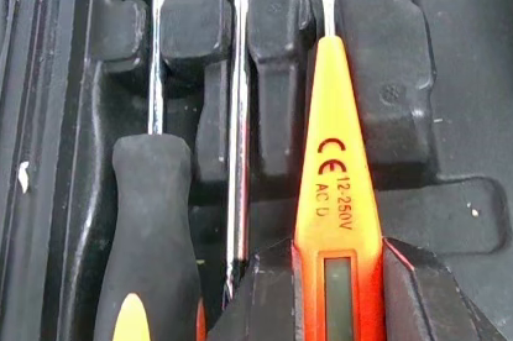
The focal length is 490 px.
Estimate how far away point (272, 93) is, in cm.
11.4
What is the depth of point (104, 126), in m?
0.117
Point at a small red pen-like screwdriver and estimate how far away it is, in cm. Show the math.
Pixel: (336, 289)
Edges: (295, 244), (381, 240)
Size in pixels = sqrt((381 - 295)^2 + (244 - 240)^2) = 86 px
True size: about 1.6 cm
Distance = focal length * true size / size in pixels = 490 * 1.6 / 86 = 9.1 cm
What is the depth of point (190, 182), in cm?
11.3
